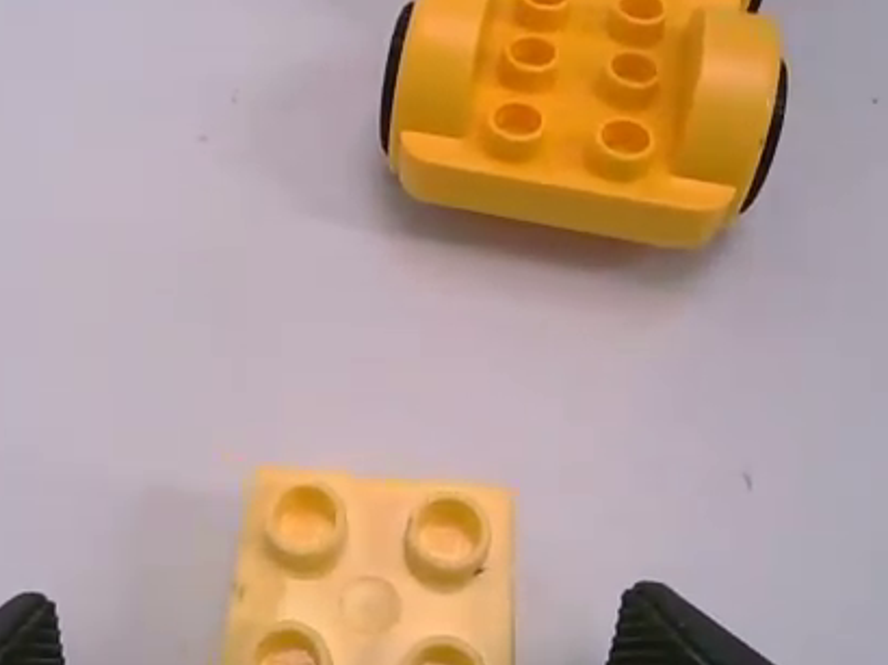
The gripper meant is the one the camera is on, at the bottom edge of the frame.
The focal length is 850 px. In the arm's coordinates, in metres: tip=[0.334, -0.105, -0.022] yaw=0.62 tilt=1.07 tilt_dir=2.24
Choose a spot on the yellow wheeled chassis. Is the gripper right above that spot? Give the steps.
Yellow wheeled chassis: pixel (577, 87)
Where the gripper would land: (339, 637)
Offset right in the picture ~ 0.040 m
Offset up in the picture ~ 0.086 m
Picture right, in the arm's axes = (cos(yaw), sin(yaw)) = (cos(0.62), sin(0.62)) = (0.814, 0.581)
Picture up, in the arm's axes = (-sin(yaw), cos(yaw)) = (-0.581, 0.814)
Move = offset right * picture right + offset up * picture up = 0.040 * (0.814, 0.581) + 0.086 * (-0.581, 0.814) = (-0.017, 0.093) m
Target = tip + move = (0.334, -0.105) + (-0.017, 0.093) = (0.317, -0.012) m
Length of the move = sqrt((-0.017)**2 + 0.093**2) = 0.095 m
Lined up (within 0.02 m)? 0.095 >= 0.02, so no
